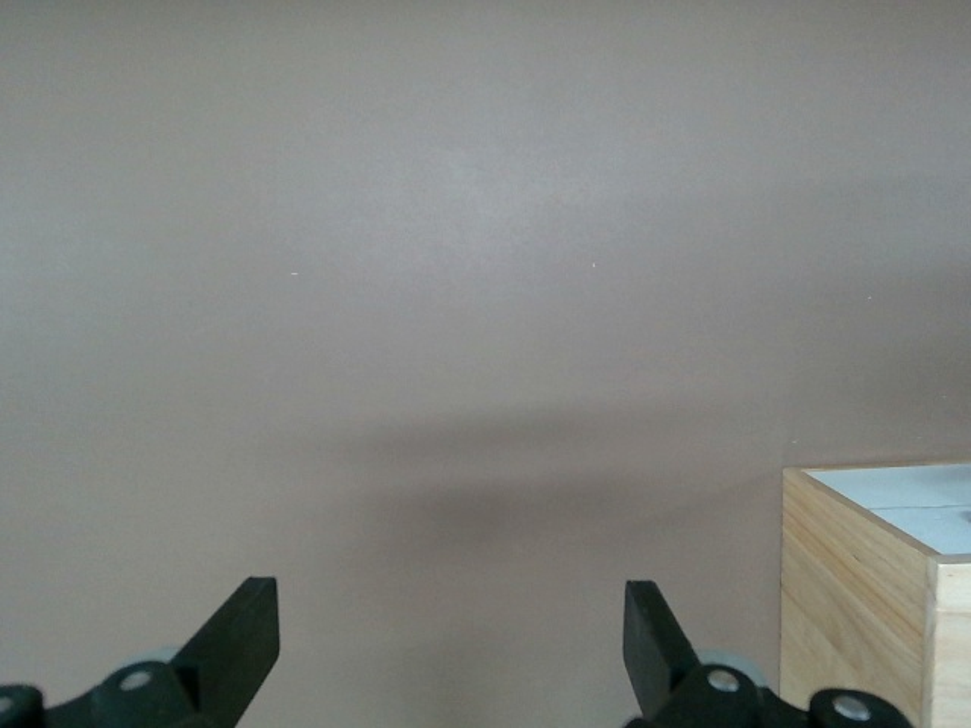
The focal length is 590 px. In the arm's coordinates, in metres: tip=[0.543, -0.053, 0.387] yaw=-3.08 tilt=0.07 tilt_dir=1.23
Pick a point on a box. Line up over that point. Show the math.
Box: pixel (874, 537)
Where the gripper would land: (491, 371)
Error right in the image ≈ 0.278 m
Error up in the image ≈ -0.101 m
Image right, in the arm's axes = (cos(yaw), sin(yaw)) = (cos(-3.08), sin(-3.08)) = (-0.998, -0.062)
Image up, in the arm's axes = (-sin(yaw), cos(yaw)) = (0.062, -0.998)
Move = error right × image right + error up × image up = 0.278 × (-0.998, -0.062) + (-0.101) × (0.062, -0.998) = (-0.284, 0.084) m
New position = tip + move = (0.543, -0.053) + (-0.284, 0.084) = (0.259, 0.031) m
Distance to move = √((-0.284)² + 0.084²) = 0.296 m
Lined up to begin with (within 0.02 m)? 0.296 ≥ 0.02, so no
